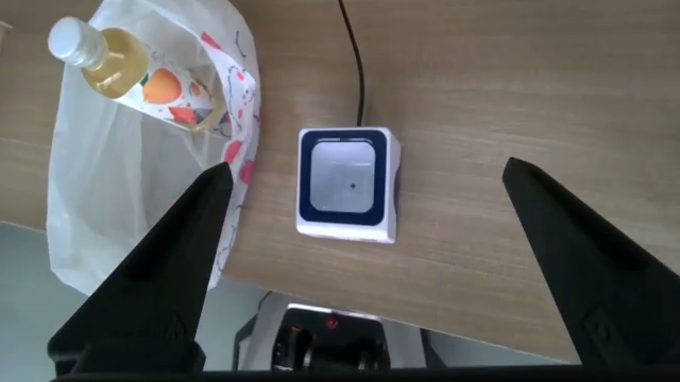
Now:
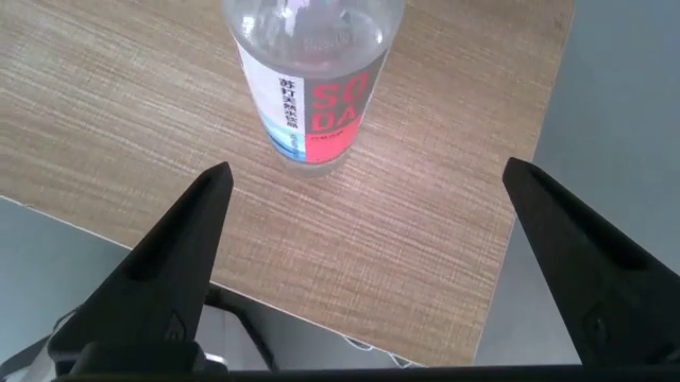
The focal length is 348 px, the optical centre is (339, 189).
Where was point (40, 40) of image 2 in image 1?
[457, 226]
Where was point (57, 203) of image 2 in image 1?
[524, 343]
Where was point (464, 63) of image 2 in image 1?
out of view
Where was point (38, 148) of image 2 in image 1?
[492, 305]
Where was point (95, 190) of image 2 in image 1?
[546, 329]
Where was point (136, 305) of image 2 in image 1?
on the gripper
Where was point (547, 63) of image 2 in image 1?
out of view
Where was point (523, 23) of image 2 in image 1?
out of view
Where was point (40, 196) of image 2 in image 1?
[510, 340]
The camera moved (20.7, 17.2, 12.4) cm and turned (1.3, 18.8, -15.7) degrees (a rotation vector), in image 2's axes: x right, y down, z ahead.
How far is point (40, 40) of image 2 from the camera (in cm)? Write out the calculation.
Same point in image 1: (457, 226)
Lens distortion: small
Corrected for the turn = (457, 226) rotated by (-1.3, -18.8, 15.7) degrees = (326, 246)
Shift in x = 326 - 40 = 286 px
Pixels from centre = 326 - 339 = -13 px
Depth = (focal length × move right - pixels from centre × move ahead) / shift = (348 × 20.7 - (-13) × 12.4) / 286 = (7203.6 - (-161.2)) / 286 = 7364.8 / 286 = 25.8 cm
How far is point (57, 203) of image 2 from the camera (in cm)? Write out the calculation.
Same point in image 1: (524, 343)
Lens distortion: small
Corrected for the turn = (524, 343) rotated by (-1.3, -18.8, 15.7) degrees = (354, 364)
Shift in x = 354 - 57 = 297 px
Pixels from centre = 354 - 339 = 15 px
Depth = (focal length × move right - pixels from centre × move ahead) / shift = (348 × 20.7 - 15 × 12.4) / 297 = (7203.6 - 186) / 297 = 7017.6 / 297 = 23.6 cm
